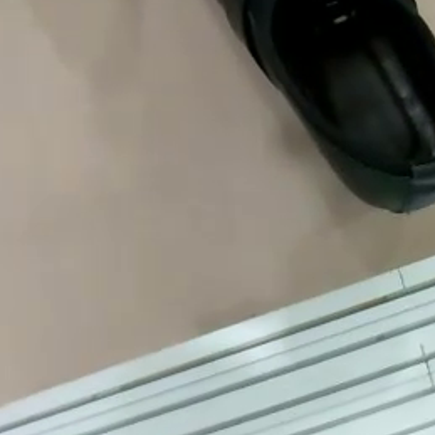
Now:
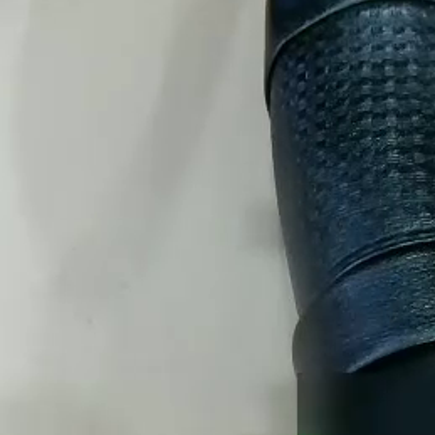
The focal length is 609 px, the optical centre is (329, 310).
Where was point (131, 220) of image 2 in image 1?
[129, 33]
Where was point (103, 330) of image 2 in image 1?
[135, 96]
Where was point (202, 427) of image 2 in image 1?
[209, 122]
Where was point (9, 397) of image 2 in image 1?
[92, 162]
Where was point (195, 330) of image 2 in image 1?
[186, 71]
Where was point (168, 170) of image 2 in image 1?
[139, 0]
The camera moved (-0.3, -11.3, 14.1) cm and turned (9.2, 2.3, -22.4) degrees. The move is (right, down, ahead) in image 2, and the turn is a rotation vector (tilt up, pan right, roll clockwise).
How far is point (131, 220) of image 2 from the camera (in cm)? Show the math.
In image 1: (129, 33)
Lens distortion: too large to triangulate
Depth ≈ 19.4 cm
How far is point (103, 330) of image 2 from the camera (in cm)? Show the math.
In image 1: (135, 96)
Lens distortion: too large to triangulate
Depth ≈ 19.7 cm
